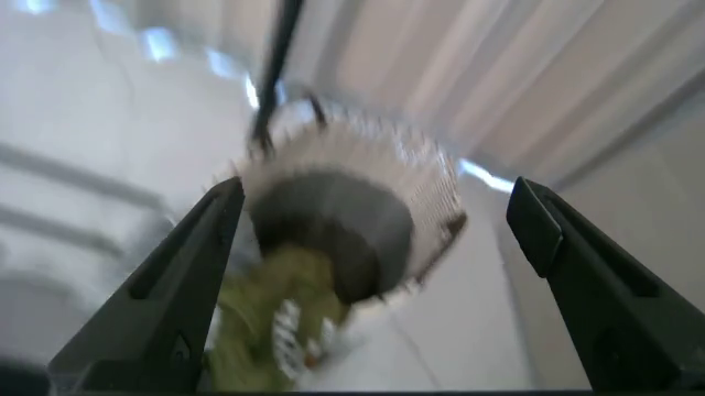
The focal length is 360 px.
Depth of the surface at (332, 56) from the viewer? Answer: By my estimate, the surface at (332, 56) is 114.7 cm from the camera.
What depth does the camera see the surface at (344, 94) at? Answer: The range from the camera to the surface at (344, 94) is 129.6 cm.
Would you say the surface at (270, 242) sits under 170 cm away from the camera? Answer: Yes.
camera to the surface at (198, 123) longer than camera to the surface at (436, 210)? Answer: Yes.
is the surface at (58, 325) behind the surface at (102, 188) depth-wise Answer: No.
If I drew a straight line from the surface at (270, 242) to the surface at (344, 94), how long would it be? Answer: The 3D distance between the surface at (270, 242) and the surface at (344, 94) comes to 68.2 cm.
